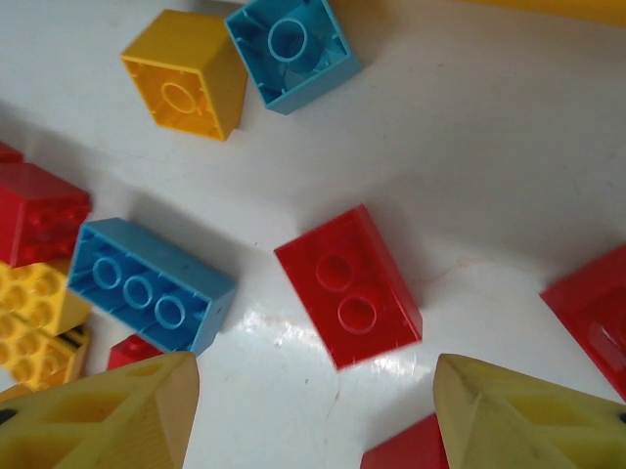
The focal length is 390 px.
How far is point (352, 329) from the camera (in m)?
0.128
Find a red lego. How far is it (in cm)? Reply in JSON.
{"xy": [588, 300], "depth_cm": 10.7}
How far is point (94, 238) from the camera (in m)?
0.156
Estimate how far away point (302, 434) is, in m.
0.168
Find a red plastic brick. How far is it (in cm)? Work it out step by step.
Position in the image: (339, 268)
Opposite edges: (319, 227), (384, 352)
Size in the image = √((384 − 319)² + (352 − 227)²) = 141 px
Actual size ≈ 4.7 cm
Depth = focal length × actual size / size in the image = 390 × 4.7 / 141 = 13.0 cm
